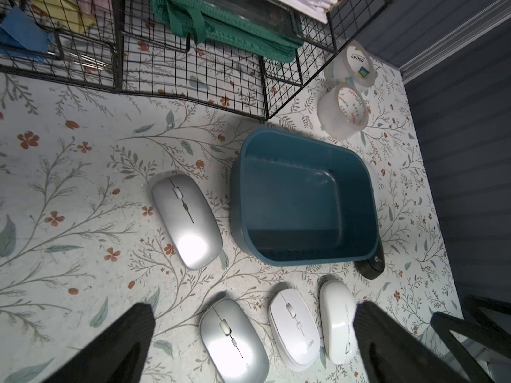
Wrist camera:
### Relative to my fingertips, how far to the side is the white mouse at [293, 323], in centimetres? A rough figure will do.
Estimate: 6 cm to the right.

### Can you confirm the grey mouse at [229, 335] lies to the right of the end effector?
nope

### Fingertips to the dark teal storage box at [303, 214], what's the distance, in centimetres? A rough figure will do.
Something like 28 cm.

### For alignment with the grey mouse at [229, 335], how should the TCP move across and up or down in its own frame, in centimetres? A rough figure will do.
To center the grey mouse at [229, 335] on the tool axis, the gripper moves 2 cm to the left and 16 cm down.

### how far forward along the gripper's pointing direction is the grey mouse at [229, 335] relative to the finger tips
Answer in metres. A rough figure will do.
About 0.09 m, forward only.

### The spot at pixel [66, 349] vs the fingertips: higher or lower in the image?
In the image, the spot at pixel [66, 349] appears lower than the fingertips.

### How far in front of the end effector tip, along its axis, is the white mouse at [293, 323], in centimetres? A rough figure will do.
About 12 cm.

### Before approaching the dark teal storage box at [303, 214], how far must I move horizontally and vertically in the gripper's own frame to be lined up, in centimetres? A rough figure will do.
Go 9 cm to the right and 11 cm down.

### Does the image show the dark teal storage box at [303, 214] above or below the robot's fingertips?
In the image, the dark teal storage box at [303, 214] is above the robot's fingertips.

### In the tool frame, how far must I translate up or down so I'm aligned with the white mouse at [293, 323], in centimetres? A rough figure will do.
The up/down offset of the white mouse at [293, 323] from the tool axis, in gripper coordinates, is 18 cm down.

